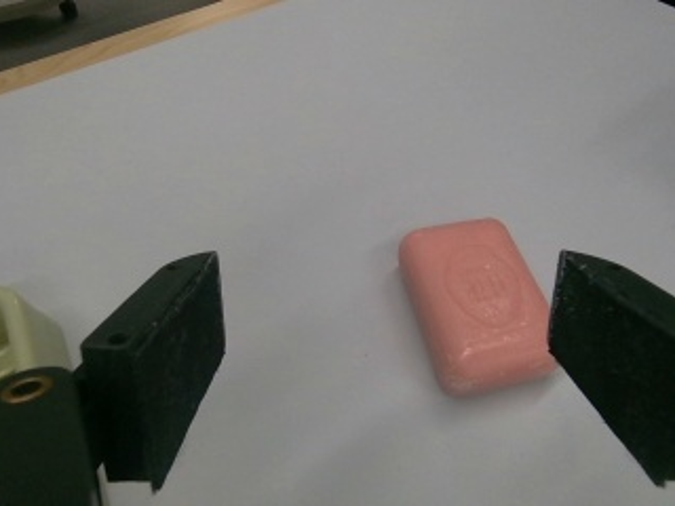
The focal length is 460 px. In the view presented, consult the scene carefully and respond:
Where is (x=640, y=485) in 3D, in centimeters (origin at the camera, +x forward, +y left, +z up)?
(17.5, -11.7, -9.0)

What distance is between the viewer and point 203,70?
34.0 cm

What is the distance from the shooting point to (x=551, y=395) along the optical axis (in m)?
0.197

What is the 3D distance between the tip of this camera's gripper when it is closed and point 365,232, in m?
0.138

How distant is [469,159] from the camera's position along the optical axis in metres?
0.282

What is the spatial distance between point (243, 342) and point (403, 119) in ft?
0.600

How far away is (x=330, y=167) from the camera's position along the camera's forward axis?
11.00 inches

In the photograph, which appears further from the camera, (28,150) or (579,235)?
(28,150)

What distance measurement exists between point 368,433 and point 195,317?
0.128 meters

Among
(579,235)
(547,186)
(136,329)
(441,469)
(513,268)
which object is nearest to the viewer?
(136,329)

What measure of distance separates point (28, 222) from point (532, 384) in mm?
275

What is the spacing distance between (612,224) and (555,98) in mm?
114

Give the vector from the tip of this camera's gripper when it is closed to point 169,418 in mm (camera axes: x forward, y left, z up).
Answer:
(-39, 38, -19)

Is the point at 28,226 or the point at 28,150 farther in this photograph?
the point at 28,150

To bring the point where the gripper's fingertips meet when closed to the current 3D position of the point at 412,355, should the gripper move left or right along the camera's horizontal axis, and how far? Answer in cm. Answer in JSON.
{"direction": "right", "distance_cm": 2.4}

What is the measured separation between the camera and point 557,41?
361mm

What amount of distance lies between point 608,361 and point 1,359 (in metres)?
0.221

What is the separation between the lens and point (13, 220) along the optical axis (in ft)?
0.843

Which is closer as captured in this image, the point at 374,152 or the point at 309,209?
the point at 309,209

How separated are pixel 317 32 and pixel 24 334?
11.93 inches

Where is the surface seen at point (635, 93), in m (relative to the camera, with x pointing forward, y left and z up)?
(0.320, -0.211, 0.113)

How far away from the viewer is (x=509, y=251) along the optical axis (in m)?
0.207

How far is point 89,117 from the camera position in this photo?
310 millimetres

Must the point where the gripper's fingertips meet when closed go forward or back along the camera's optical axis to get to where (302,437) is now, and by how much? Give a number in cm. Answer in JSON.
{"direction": "forward", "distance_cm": 7.4}

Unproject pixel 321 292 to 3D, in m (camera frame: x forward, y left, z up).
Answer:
(0.229, 0.008, -0.019)

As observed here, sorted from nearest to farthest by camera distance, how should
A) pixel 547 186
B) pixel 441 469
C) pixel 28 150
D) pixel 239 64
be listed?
pixel 441 469 → pixel 547 186 → pixel 28 150 → pixel 239 64

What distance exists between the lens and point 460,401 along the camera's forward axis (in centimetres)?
19.5
